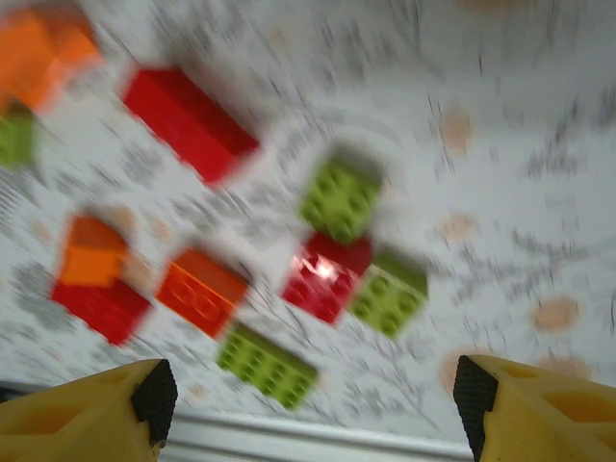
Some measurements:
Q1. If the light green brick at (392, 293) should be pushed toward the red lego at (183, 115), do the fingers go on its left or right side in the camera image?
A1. Right

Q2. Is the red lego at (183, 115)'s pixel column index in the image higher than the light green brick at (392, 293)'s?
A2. No

